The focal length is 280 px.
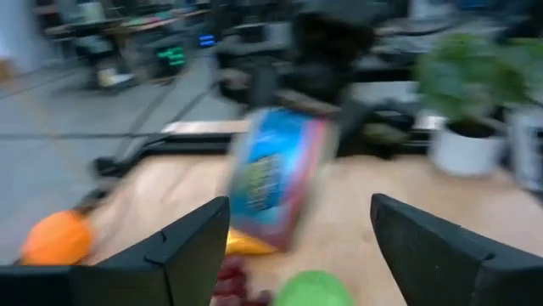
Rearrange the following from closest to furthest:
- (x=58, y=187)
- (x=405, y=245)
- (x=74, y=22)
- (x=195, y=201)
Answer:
(x=405, y=245) < (x=195, y=201) < (x=58, y=187) < (x=74, y=22)

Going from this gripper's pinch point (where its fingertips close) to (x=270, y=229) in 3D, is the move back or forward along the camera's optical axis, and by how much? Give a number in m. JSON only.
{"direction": "forward", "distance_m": 0.035}

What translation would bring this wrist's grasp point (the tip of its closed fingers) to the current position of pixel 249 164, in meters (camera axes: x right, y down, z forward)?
(-0.022, -0.015, 0.031)

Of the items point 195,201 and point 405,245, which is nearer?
point 405,245

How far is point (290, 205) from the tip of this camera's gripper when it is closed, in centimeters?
3.1

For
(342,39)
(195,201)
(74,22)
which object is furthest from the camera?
(74,22)

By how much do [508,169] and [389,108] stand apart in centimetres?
41.5

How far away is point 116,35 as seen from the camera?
4030 mm

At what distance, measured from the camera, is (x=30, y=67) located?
4.304 metres

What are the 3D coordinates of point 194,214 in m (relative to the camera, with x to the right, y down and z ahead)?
(-0.025, 0.019, 0.087)

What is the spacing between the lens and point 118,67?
4.184 meters

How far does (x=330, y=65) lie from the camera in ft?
0.755

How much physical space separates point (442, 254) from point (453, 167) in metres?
0.477

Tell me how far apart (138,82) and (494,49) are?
4.747 metres

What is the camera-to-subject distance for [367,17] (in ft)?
0.636

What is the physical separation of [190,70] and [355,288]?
489.0 cm

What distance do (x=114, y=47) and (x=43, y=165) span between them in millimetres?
2443

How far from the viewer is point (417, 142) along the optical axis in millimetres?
547

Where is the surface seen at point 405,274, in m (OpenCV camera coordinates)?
(0.040, 0.036, 0.083)

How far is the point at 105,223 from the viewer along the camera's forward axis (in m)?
0.448

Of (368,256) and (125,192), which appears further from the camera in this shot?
(125,192)

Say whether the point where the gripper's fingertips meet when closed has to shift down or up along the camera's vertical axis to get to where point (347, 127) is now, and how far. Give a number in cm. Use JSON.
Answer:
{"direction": "up", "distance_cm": 4.0}

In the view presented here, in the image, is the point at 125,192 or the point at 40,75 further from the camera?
the point at 40,75

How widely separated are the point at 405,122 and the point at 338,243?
0.210m

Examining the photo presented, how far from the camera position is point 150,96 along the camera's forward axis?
147.07 inches

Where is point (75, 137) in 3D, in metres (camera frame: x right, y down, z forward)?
(-2.048, -0.191, 2.808)

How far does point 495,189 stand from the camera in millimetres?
437
